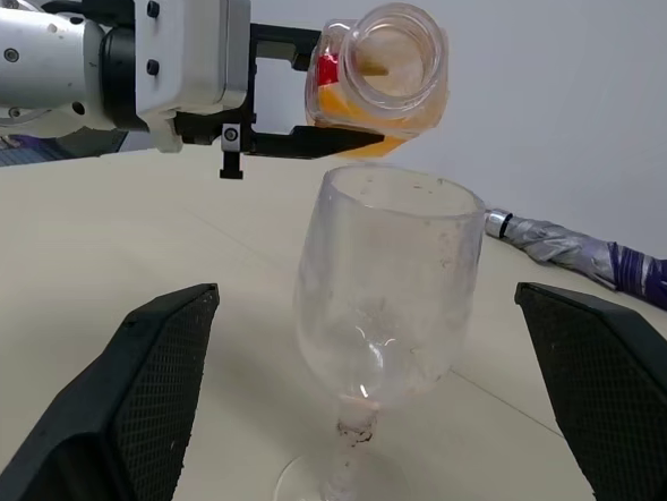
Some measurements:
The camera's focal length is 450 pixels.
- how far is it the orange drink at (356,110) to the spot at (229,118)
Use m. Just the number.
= 0.064
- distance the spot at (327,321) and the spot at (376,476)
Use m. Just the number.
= 0.139
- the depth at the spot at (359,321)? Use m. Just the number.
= 0.159
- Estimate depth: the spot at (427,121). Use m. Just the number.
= 0.180
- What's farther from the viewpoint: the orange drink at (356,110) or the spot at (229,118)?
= spot at (229,118)
